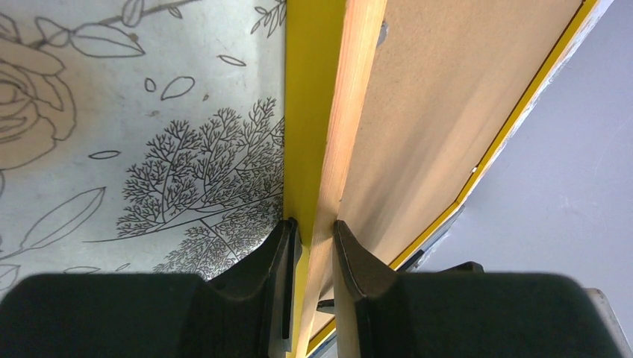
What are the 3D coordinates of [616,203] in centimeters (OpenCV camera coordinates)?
(55.1, 4.0, 58.7)

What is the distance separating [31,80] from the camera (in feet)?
0.18

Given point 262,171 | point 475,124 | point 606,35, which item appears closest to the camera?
point 262,171

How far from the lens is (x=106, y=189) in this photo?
0.250ft

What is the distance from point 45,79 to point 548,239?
84.3 centimetres

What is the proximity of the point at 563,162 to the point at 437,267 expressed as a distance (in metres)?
0.42

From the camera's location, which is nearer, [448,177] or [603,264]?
[448,177]

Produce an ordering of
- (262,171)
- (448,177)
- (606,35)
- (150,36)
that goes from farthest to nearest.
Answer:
(606,35), (448,177), (262,171), (150,36)

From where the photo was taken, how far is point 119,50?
0.199 feet

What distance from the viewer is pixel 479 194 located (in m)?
0.75

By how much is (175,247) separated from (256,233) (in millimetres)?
39

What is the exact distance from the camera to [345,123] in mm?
103

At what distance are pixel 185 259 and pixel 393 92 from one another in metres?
0.11

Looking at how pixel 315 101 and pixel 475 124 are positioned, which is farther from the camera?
pixel 475 124

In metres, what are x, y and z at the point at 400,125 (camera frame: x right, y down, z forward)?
(0.045, -0.031, 0.175)

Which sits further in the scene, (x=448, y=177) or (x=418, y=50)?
(x=448, y=177)

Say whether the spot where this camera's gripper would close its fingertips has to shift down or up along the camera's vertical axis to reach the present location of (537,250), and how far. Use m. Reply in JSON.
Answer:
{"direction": "down", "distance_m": 0.132}

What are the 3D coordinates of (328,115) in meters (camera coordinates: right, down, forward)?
(0.003, -0.020, 0.095)

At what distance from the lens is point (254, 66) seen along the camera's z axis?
0.279 ft

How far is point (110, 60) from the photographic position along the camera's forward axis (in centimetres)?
6.0

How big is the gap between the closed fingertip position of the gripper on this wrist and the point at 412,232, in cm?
29.0

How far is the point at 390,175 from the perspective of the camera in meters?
0.21

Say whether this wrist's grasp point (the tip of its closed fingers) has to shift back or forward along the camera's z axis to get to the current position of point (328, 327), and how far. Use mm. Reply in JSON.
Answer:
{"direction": "forward", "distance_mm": 184}

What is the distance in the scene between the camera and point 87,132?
65 mm

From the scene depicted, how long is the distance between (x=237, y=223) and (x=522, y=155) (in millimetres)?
711

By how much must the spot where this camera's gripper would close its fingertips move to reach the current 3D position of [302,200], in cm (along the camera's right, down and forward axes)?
(-0.4, -1.2, -2.1)

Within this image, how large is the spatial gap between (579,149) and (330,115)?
70.1 centimetres
